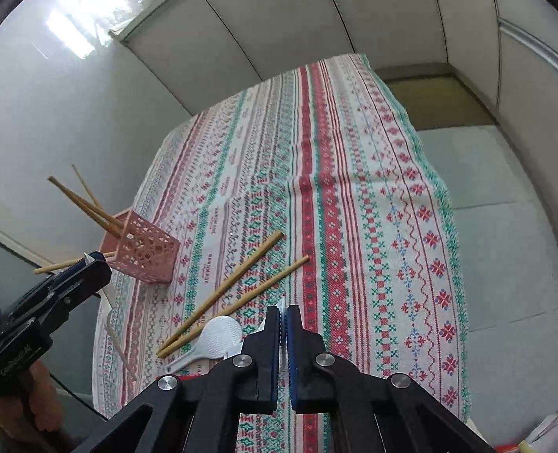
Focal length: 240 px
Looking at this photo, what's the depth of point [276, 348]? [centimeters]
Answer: Close to 8.3 cm.
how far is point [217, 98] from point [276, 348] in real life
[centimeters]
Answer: The distance is about 116.5 cm.
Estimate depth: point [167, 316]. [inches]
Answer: Estimated at 11.7 in.
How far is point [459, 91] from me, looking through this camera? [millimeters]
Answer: Maybe 668 mm.
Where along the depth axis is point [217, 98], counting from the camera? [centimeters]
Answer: Looks like 100.3 cm.
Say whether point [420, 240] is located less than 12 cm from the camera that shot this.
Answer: no
